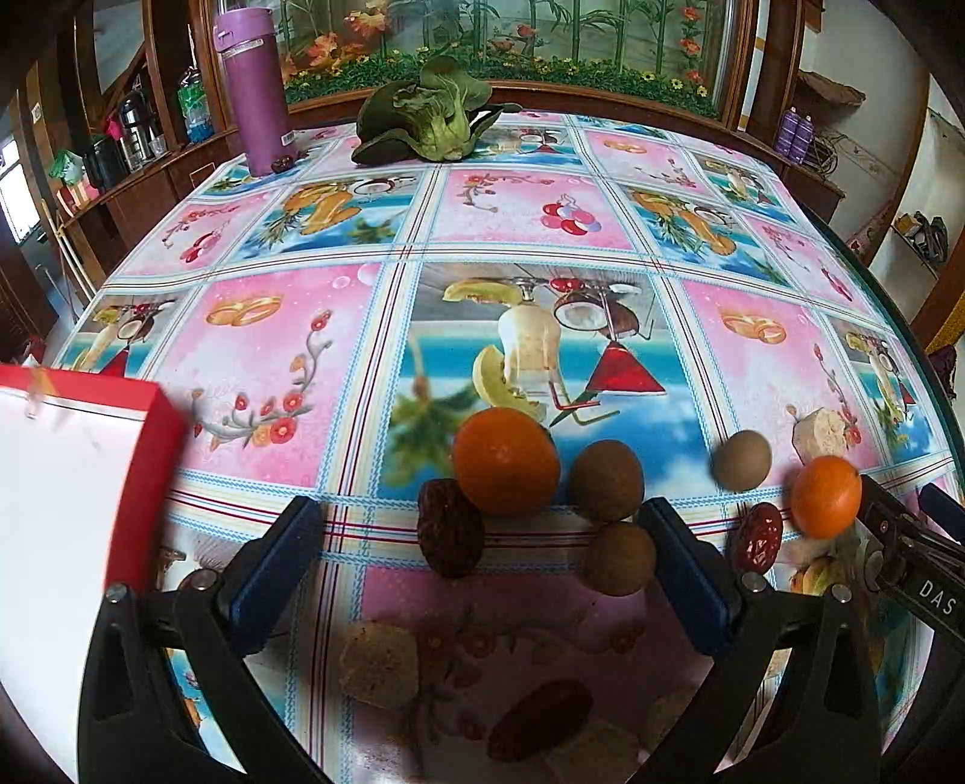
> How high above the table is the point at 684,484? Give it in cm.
0.0
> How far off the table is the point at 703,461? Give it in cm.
0.0
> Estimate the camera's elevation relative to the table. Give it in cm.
11.3
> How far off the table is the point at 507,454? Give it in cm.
2.8
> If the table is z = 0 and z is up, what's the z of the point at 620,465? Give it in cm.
1.9
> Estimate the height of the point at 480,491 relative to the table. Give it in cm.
2.1
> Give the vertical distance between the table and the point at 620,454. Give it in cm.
2.0
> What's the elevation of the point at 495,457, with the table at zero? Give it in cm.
2.8
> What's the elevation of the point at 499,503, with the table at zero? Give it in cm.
1.9
